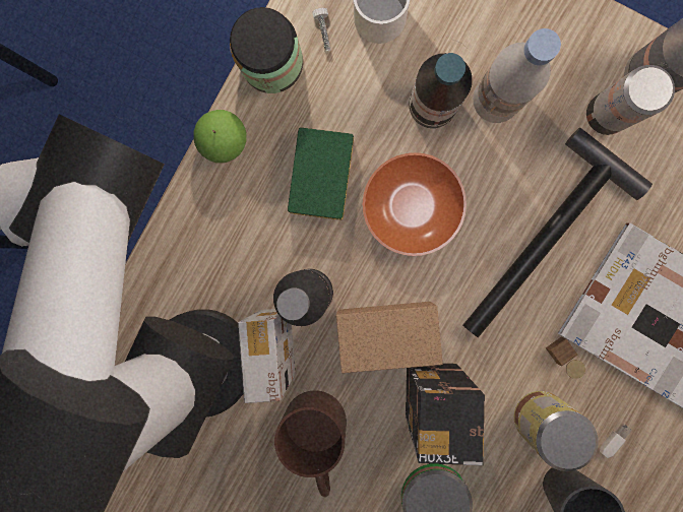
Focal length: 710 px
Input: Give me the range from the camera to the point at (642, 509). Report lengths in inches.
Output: 35.3 in
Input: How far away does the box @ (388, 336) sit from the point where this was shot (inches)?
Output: 32.3 in
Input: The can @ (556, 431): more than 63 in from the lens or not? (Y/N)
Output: N
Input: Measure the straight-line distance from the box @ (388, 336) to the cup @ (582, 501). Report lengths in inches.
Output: 12.7 in
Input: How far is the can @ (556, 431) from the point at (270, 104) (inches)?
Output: 20.4 in
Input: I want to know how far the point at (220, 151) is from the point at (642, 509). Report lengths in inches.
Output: 26.9 in
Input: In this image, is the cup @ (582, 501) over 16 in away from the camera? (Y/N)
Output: Y
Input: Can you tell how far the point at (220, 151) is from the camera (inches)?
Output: 33.7 in
